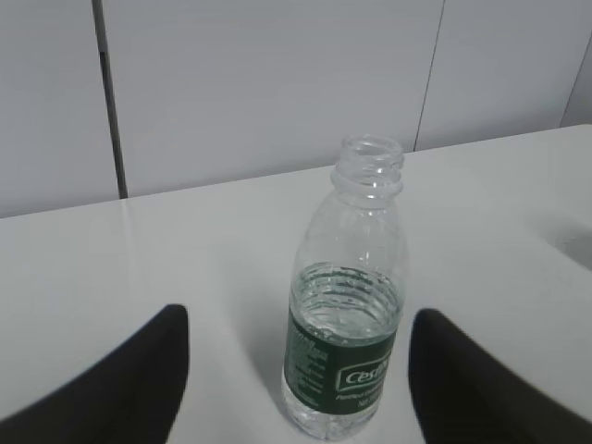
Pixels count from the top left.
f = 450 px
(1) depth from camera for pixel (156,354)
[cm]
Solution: Roughly 9.3cm.
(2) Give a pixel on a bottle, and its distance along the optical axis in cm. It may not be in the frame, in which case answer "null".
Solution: (346,341), 21.9cm
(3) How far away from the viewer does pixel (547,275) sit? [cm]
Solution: Roughly 40.9cm.
